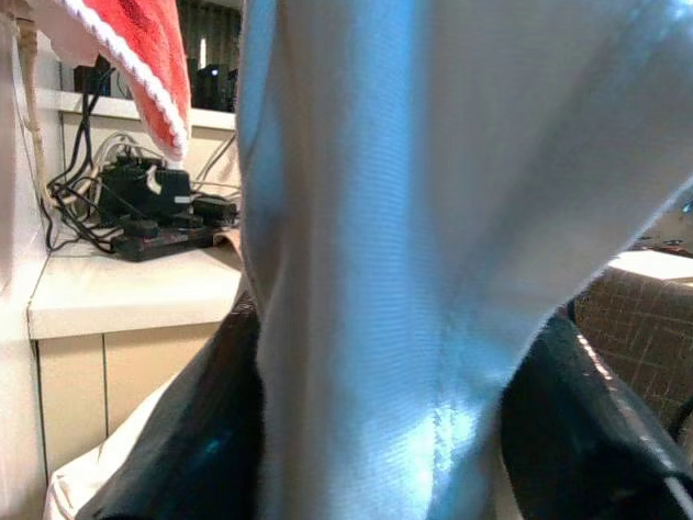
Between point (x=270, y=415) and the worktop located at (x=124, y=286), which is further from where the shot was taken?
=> the worktop located at (x=124, y=286)
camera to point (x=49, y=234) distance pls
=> 615 mm
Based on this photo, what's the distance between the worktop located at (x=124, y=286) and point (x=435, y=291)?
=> 571 mm
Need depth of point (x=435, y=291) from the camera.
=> 58 mm
